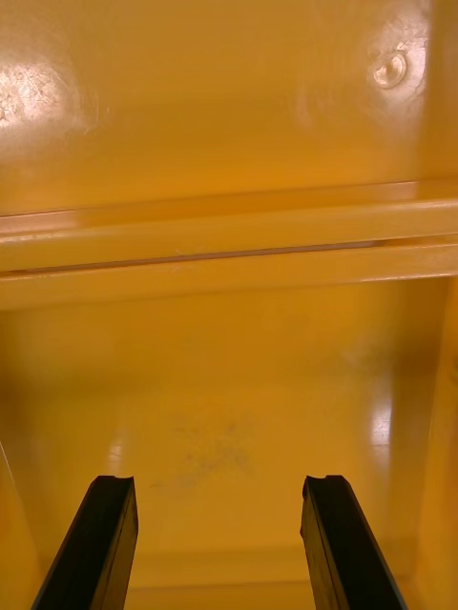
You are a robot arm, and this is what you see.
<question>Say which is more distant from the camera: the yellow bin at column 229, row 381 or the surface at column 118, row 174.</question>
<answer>The yellow bin at column 229, row 381.</answer>
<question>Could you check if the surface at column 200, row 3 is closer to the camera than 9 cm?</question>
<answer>No.</answer>
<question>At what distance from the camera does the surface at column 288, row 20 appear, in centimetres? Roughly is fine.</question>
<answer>18 cm.</answer>
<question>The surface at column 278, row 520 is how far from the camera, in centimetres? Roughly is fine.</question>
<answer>29 cm.</answer>
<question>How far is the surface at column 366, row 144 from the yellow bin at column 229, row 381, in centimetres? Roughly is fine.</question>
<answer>16 cm.</answer>
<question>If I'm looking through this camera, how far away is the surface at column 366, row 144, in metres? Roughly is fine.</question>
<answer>0.20 m.</answer>
